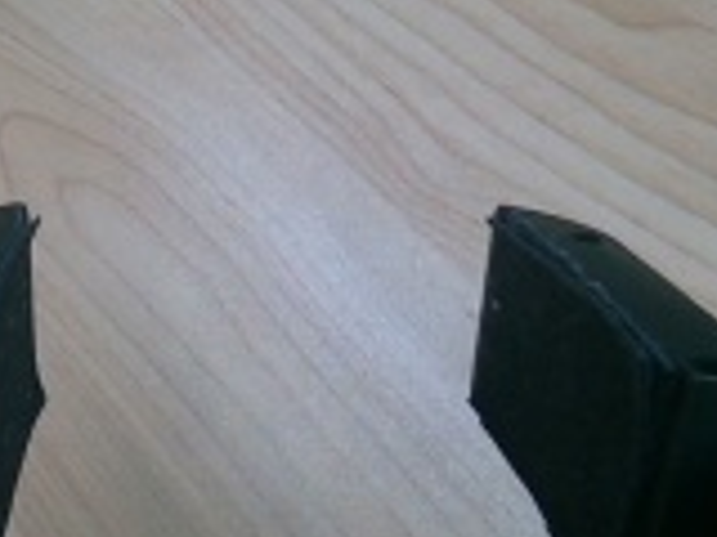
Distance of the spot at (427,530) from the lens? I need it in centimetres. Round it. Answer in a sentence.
In camera coordinates, the spot at (427,530) has a depth of 16 cm.
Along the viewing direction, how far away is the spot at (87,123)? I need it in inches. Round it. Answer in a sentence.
Seen from the camera, the spot at (87,123) lies at a depth of 8 in.
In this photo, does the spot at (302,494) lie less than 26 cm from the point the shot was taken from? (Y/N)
Y
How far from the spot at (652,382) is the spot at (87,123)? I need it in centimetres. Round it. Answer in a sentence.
As the crow flies, the spot at (87,123) to the spot at (652,382) is 14 cm.
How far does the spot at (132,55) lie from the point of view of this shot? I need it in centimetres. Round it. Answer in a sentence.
The camera sees the spot at (132,55) at a depth of 20 cm.
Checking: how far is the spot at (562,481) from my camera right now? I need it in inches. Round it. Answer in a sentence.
The camera is separated from the spot at (562,481) by 4 in.
